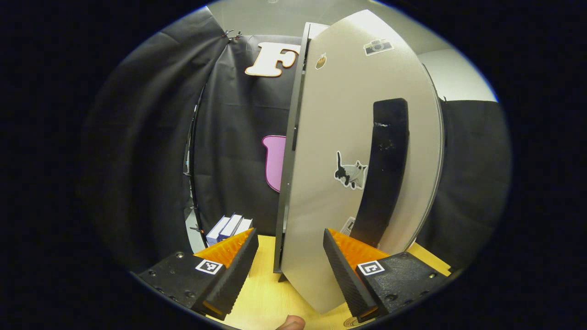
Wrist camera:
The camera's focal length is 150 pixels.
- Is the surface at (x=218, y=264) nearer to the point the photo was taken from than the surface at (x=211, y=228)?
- yes
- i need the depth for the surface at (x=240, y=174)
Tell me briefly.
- Around 25.6 in.
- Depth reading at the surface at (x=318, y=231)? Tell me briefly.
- Roughly 8.4 in from the viewpoint.
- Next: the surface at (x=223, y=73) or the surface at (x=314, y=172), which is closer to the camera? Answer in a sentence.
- The surface at (x=314, y=172) is closer to the camera.
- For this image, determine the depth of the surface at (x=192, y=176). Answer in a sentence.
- The depth is 22.2 in.
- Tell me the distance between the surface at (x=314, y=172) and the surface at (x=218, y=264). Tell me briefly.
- About 7.8 in apart.
